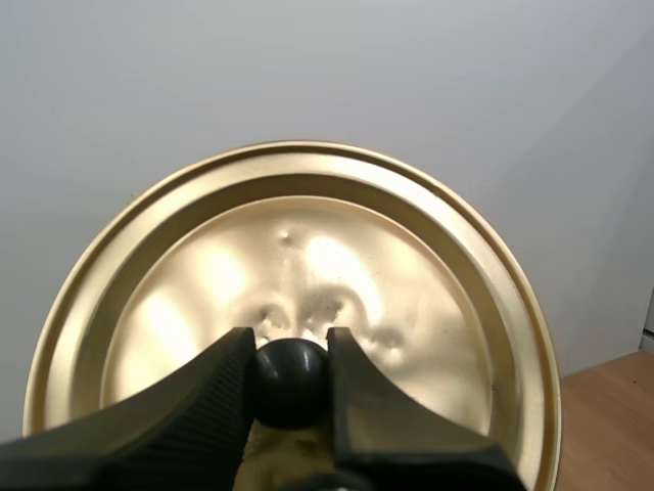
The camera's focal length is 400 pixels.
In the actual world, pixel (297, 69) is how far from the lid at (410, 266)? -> 300 mm
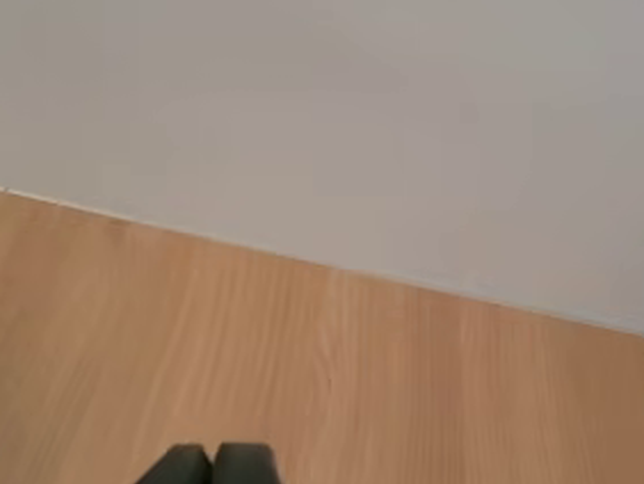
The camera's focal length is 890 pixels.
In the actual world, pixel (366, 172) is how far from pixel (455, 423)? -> 147 mm
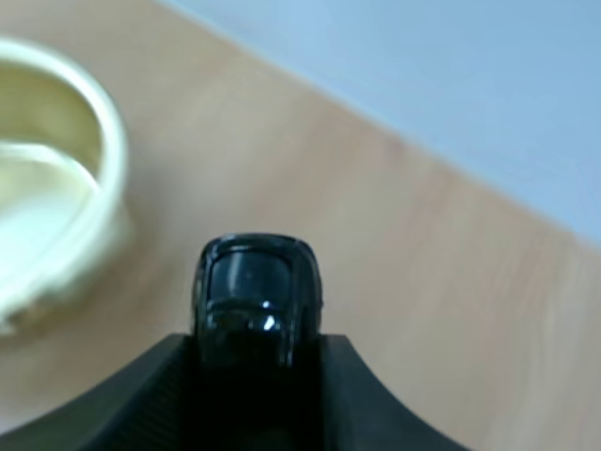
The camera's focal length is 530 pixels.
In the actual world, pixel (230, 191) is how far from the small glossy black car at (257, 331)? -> 223 mm
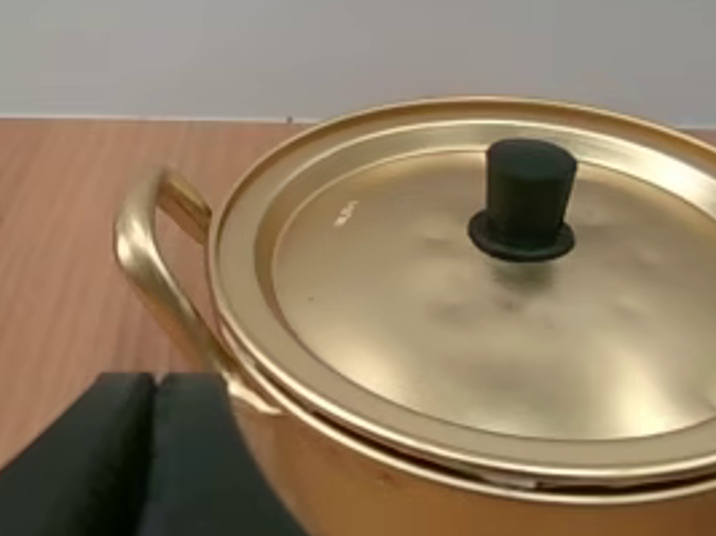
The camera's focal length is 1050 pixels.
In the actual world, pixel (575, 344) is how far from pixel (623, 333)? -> 13 mm
